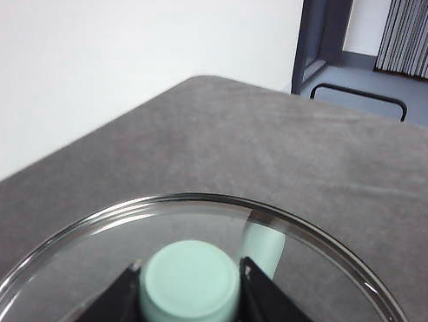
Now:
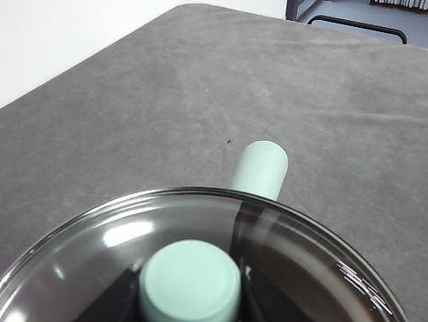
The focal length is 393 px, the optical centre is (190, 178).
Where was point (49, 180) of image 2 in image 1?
hidden
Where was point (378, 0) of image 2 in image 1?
[381, 67]
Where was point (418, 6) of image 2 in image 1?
[420, 75]
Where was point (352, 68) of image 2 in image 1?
[350, 142]
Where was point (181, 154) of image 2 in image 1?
hidden
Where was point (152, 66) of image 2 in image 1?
[166, 132]
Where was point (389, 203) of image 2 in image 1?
[382, 273]
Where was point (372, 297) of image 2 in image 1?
moved
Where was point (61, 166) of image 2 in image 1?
hidden
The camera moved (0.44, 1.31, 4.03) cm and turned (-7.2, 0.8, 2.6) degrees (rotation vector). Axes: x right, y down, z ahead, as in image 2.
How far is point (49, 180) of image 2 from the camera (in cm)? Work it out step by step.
Match in image 1: hidden, so can't triangulate
Estimated depth ~ 41.5 cm
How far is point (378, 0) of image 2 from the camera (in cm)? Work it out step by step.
Match in image 1: (381, 67)
Lens distortion: small
Without the rotation = (381, 67) rotated by (7.2, -0.8, -2.6) degrees = (376, 3)
Shift in y = 3 - 0 = 3 px, too small to triangulate
Estimated depth ~ 288.6 cm
